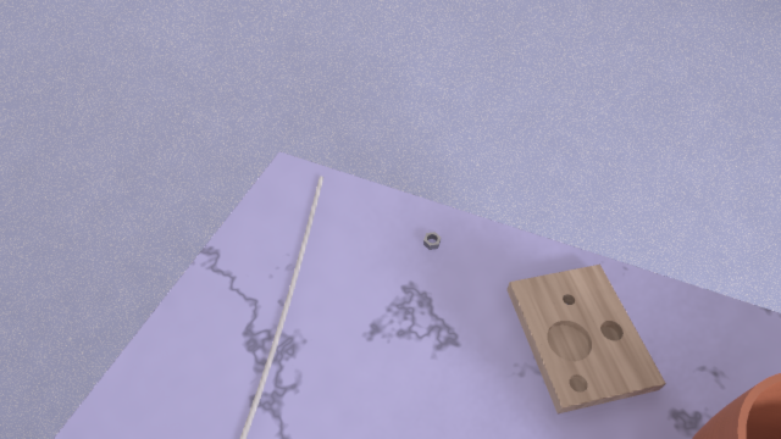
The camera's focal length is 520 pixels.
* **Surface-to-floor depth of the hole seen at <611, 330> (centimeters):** 0.9 centimetres
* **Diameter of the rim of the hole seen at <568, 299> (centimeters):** 0.9 centimetres
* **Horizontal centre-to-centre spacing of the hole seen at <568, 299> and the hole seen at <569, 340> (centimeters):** 3.3 centimetres
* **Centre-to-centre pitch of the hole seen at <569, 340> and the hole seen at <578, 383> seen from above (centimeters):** 3.1 centimetres
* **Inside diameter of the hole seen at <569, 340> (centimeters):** 3.1 centimetres
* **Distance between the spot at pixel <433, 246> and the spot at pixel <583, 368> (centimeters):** 14.4 centimetres
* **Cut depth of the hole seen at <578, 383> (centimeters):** 0.6 centimetres
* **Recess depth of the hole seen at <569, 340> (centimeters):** 0.8 centimetres
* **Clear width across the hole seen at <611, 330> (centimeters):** 1.6 centimetres
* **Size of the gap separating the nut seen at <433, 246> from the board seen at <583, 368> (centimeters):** 6.4 centimetres
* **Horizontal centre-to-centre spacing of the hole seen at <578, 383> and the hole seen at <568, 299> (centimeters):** 6.4 centimetres
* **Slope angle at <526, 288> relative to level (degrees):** 0 deg
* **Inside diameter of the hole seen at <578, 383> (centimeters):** 1.2 centimetres
